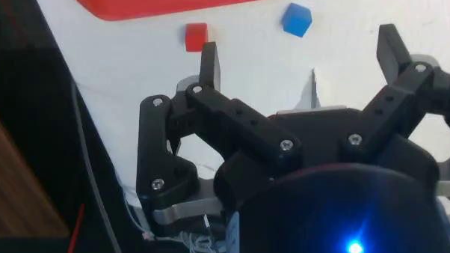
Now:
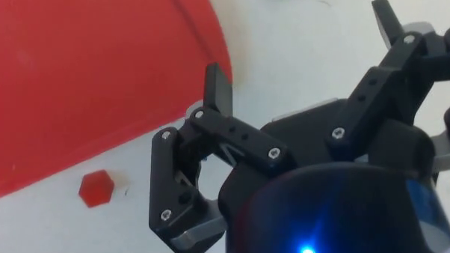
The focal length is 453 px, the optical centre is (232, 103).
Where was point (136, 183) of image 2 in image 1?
[224, 43]
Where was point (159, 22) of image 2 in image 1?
out of view
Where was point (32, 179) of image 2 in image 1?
[144, 13]
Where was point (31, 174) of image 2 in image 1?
[145, 8]
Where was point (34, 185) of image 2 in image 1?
[140, 20]
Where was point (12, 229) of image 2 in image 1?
[98, 55]
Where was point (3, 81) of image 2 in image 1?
out of view
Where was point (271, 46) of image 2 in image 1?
out of view
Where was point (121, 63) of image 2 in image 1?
out of view
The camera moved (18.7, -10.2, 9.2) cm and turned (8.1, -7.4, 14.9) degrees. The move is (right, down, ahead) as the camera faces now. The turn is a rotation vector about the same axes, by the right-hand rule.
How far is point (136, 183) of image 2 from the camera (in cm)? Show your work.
Match in image 1: (224, 43)
Lens distortion: small
Without the rotation = (224, 43) rotated by (-8.1, 7.4, -14.9) degrees = (275, 103)
Disparity in x = 275 - 136 = 139 px
Pixels from centre = 275 - 232 = 43 px
Depth = (focal length × move right - pixels from centre × move ahead) / disparity = (453 × 18.7 - 43 × 9.2) / 139 = (8471.1 - 395.6) / 139 = 8075.5 / 139 = 58.1 cm
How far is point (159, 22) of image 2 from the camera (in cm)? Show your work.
Match in image 1: out of view, so can't triangulate
Depth by eye ≈ 44.4 cm
